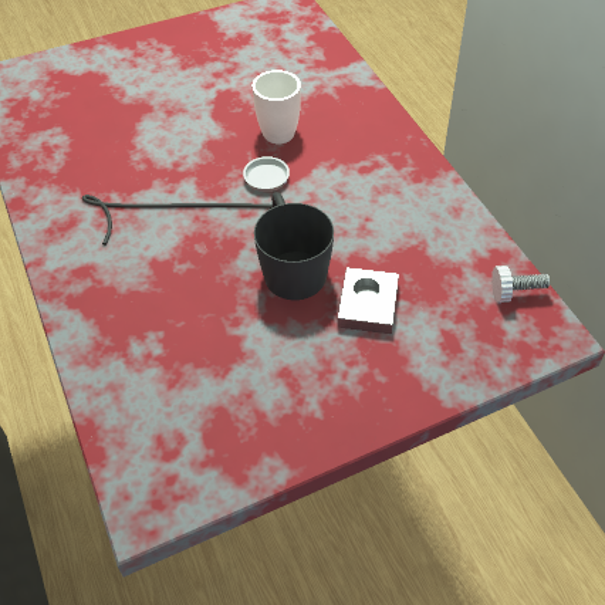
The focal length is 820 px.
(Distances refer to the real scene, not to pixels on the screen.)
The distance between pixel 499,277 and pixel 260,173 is 12.5 inches.
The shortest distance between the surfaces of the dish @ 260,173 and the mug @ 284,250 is 2.1 inches.
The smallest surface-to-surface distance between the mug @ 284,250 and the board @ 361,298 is 0.7 inches.
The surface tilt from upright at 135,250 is 90°.
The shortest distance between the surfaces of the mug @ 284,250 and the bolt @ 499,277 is 6.8 inches.
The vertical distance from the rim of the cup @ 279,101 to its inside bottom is 2.7 inches.
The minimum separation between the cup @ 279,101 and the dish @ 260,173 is 1.2 inches.
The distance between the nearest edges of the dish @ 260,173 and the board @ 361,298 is 5.9 inches.
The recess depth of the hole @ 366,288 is 0.6 inches.
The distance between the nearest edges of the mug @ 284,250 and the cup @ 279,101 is 4.9 inches.
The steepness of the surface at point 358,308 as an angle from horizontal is 0°.
